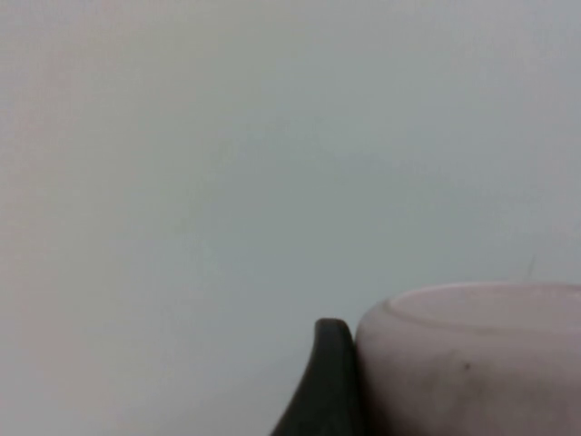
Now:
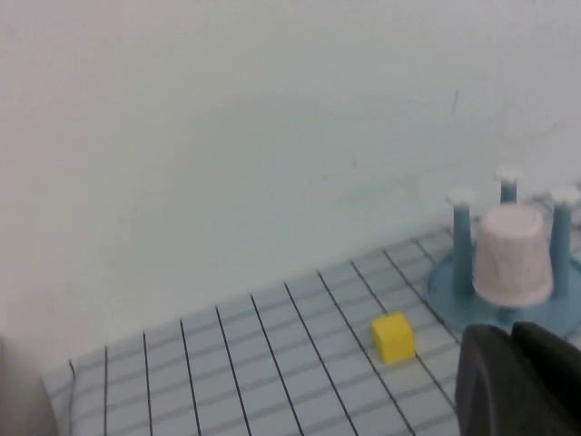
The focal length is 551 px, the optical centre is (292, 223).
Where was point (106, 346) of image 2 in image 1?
out of view
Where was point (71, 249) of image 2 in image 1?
out of view
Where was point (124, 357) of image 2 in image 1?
out of view
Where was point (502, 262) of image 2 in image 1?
out of view
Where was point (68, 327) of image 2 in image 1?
out of view
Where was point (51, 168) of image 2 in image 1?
out of view
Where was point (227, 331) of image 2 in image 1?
out of view
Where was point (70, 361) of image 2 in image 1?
out of view
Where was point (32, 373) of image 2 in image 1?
out of view
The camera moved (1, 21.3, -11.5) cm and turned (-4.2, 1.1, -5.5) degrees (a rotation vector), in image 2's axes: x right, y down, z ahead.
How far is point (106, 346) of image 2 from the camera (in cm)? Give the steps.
In image 1: out of view, so can't triangulate
Depth by eye: about 76.9 cm
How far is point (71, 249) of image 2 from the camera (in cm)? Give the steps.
In image 1: out of view, so can't triangulate
Depth by eye: about 69.2 cm
